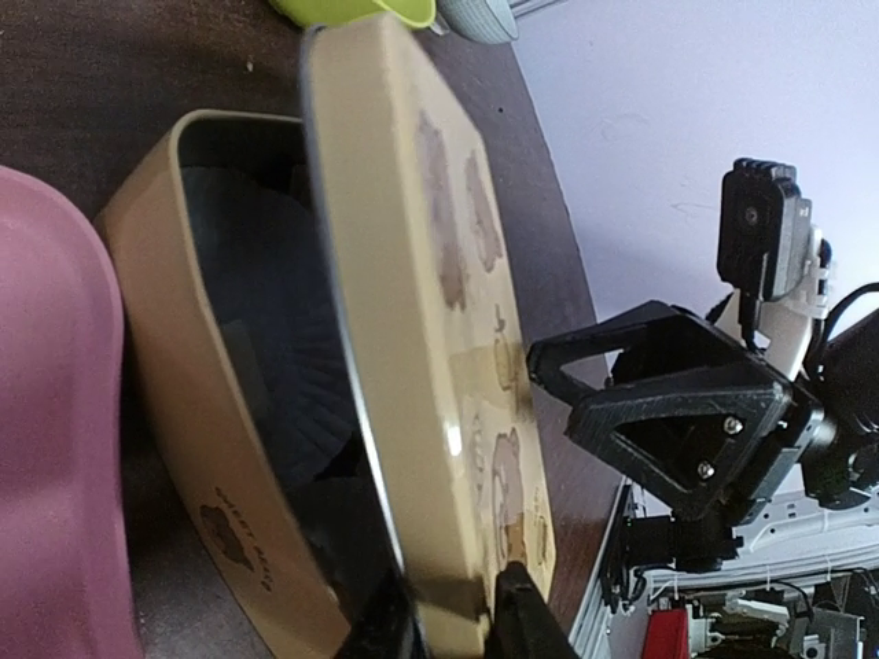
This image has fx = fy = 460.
Is the tin lid located at [401, 179] less than 4 centimetres away from the gripper tips or not?
No.
To center the gripper on the pink tray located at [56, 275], go left or right?
Left.
From the camera, how far is the pink tray? No need to be exact.
8 centimetres.
